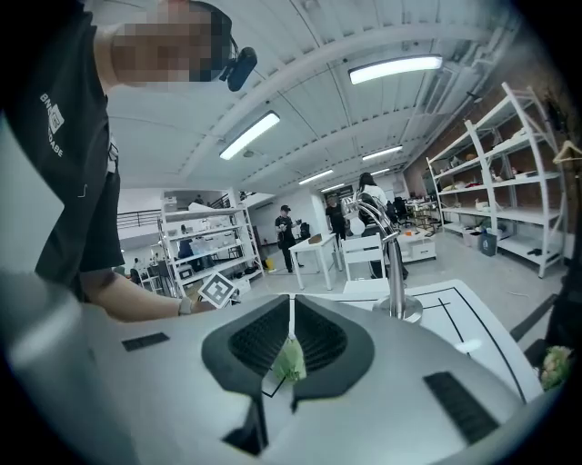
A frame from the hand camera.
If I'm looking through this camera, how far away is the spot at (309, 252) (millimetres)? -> 4009 millimetres
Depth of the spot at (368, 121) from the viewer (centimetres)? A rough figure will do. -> 220 centimetres
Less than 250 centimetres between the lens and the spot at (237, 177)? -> nope
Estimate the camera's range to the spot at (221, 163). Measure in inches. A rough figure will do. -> 108 inches
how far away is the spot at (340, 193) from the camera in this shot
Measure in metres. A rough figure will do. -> 5.10 metres
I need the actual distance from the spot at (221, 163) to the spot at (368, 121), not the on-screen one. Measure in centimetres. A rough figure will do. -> 334 centimetres
